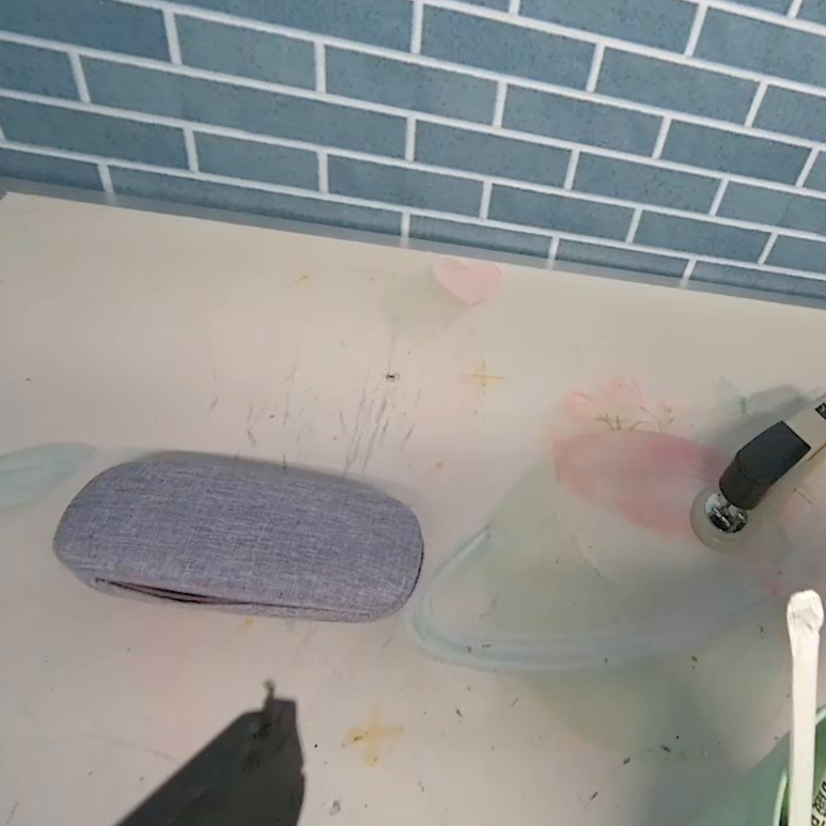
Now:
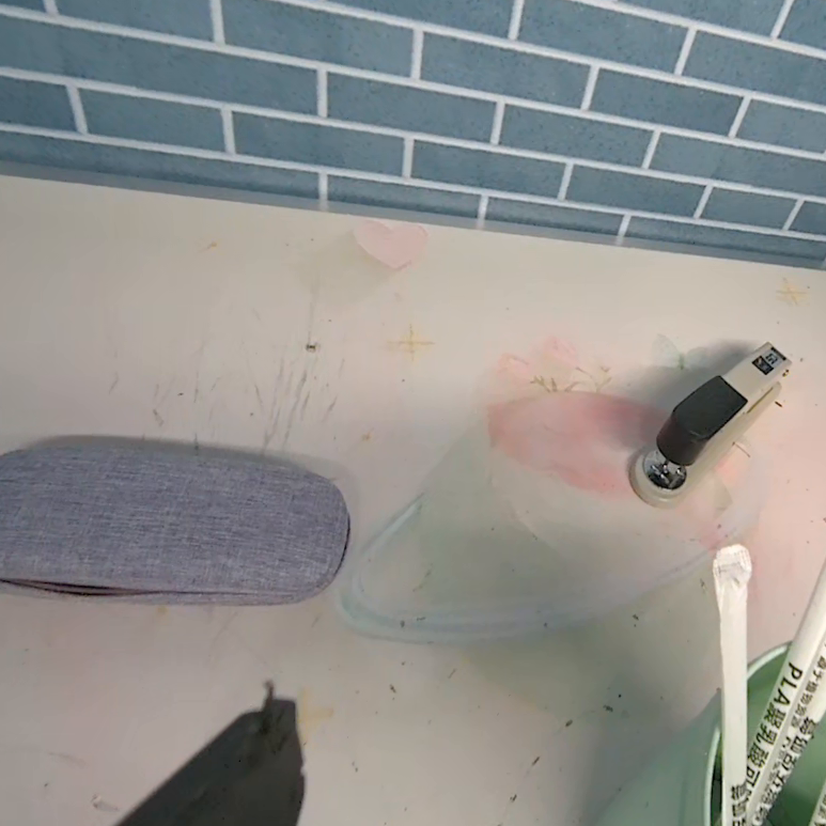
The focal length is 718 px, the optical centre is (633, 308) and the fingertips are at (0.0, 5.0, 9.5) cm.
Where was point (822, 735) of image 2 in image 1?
out of view
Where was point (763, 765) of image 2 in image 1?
out of view
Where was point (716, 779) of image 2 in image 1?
out of view
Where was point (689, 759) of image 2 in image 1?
[755, 804]
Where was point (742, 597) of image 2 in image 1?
[814, 643]
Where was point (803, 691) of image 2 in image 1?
out of view
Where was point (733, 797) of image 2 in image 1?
out of view
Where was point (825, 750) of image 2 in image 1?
out of view
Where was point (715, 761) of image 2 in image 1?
[782, 808]
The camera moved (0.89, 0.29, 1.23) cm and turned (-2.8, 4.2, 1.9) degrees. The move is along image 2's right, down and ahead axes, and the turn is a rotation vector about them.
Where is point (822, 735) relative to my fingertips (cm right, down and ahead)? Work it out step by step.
Match in image 1: out of view, so can't triangulate
Estimated depth: about 27.0 cm
Right of the camera: about 7.1 cm
Down from the camera: about 15.0 cm
Offset = (right, down, depth) - fingertips = (7.1, 15.0, 27.0) - (0.0, 5.0, 9.5) = (7.1, 10.0, 17.5) cm
Would closing now pinch that exact spot? no
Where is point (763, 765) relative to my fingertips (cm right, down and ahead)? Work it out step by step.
Match in image 1: out of view, so can't triangulate
Estimated depth: about 23.5 cm
Right of the camera: about 4.3 cm
Down from the camera: about 13.9 cm
Offset = (right, down, depth) - fingertips = (4.3, 13.9, 23.5) - (0.0, 5.0, 9.5) = (4.3, 8.9, 14.0) cm
Would closing now pinch that exact spot? no
